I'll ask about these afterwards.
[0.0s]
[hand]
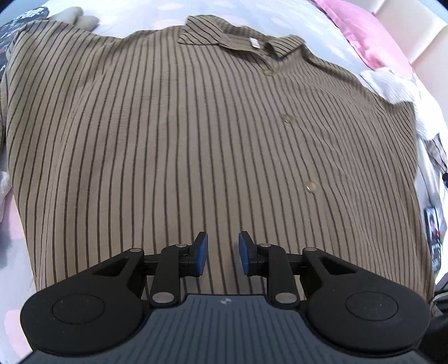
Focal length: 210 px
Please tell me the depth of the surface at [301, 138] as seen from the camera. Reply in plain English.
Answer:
Somewhere near 0.275m.
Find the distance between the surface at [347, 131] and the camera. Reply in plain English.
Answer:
Close to 0.313m.
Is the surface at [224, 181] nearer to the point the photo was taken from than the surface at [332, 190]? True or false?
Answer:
True.
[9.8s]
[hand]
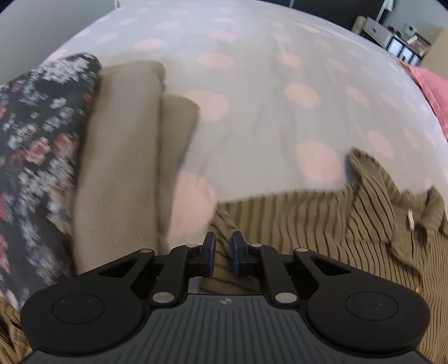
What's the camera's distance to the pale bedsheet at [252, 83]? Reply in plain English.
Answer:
Roughly 0.322m.
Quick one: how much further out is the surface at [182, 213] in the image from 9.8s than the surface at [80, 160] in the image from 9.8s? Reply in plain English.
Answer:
by 0.059m
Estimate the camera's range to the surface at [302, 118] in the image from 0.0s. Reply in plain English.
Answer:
Somewhere near 0.295m.
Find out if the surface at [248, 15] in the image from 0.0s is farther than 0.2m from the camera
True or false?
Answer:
True.
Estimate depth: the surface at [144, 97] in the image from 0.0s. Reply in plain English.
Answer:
About 0.237m from the camera.
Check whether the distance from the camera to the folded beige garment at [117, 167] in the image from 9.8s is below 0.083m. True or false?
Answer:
False.
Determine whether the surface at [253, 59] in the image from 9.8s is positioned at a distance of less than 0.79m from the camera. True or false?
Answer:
True.
